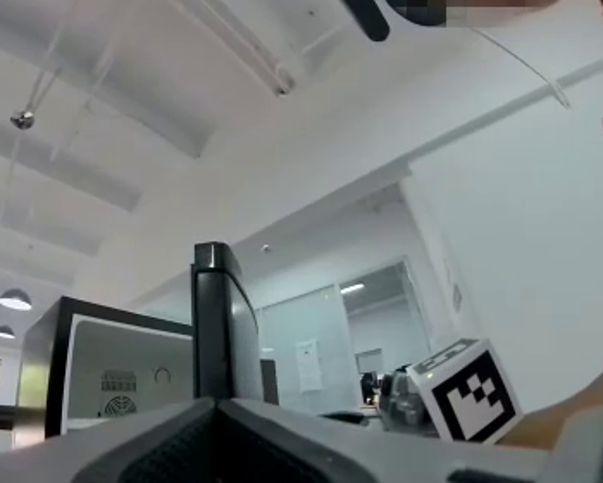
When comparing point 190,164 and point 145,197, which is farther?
point 145,197

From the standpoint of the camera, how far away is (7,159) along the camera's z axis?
1857mm

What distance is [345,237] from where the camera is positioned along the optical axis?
12.816 ft

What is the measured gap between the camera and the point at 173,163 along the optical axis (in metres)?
2.984

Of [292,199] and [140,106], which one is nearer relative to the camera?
[292,199]

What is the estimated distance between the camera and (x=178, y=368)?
58.9 centimetres

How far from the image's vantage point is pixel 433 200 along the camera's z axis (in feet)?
4.809

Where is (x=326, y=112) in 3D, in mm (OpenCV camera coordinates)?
(230, -1006, 2052)

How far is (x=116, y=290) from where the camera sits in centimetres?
290.2

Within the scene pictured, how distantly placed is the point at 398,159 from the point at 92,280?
470.6cm

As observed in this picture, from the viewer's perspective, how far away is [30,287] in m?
3.557

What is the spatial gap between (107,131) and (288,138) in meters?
2.063

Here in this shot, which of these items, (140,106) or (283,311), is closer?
(140,106)

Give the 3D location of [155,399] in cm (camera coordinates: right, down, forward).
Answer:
(-33.6, 38.9, 49.3)

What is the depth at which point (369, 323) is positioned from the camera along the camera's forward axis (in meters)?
5.253

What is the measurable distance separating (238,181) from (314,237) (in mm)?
2036

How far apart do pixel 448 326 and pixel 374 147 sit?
7.117ft

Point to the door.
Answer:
(212, 302)
